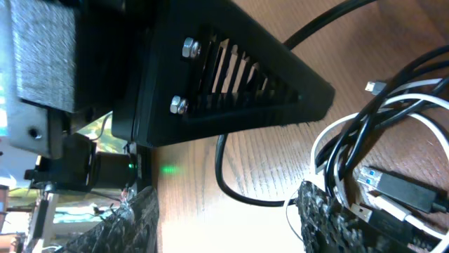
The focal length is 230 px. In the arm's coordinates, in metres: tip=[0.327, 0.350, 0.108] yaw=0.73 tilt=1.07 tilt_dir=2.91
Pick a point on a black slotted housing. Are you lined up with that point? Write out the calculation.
Black slotted housing: at (250, 88)
Spot straight below the gripper: (333, 211)
Gap right in the image ~ 0.024 m, ignoring height (the point only appears left of the landing spot because of the viewpoint)
Gap up in the image ~ 0.044 m
Image right, in the arm's axes = (cos(yaw), sin(yaw)) = (cos(0.73), sin(0.73)) = (0.745, 0.667)
Image up, in the arm's axes = (-sin(yaw), cos(yaw)) = (-0.667, 0.745)
Move = gap right * image right + gap up * image up = 0.024 * (0.745, 0.667) + 0.044 * (-0.667, 0.745) = (-0.011, 0.049) m
New position = tip + move = (0.327, 0.350) + (-0.011, 0.049) = (0.316, 0.399) m
Distance to move = sqrt((-0.011)**2 + 0.049**2) = 0.050 m
Lined up (within 0.02 m)? 0.050 >= 0.02, so no
